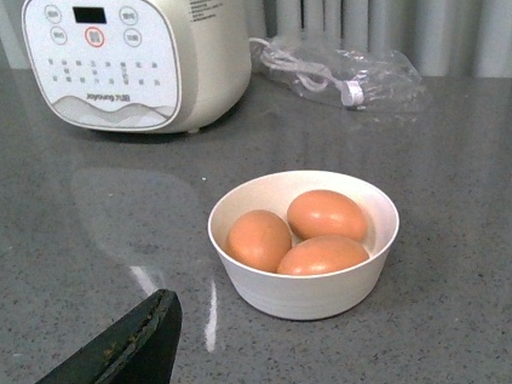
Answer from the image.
I'm aiming for the egg seen at 258,242: left or right from here? Looks like left.
What is the remaining forward travel for the fingers to reach the egg seen at 258,242 in centimetres? A rough figure will do. I'd say 16 cm.
Is the white bowl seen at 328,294 still farther away than 7 cm along the line the tool tip is pointing? Yes
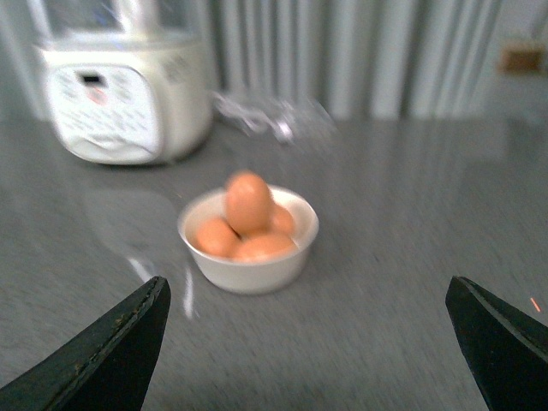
I'm aiming for the white bowl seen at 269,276: left or right from here? Looks like left.
What is the remaining forward travel for the fingers to reach the white bowl in centimetres? A rough figure will do. I'd say 11 cm.
Is the egg seen at 248,200 still farther away than 8 cm along the line the tool tip is pointing? Yes
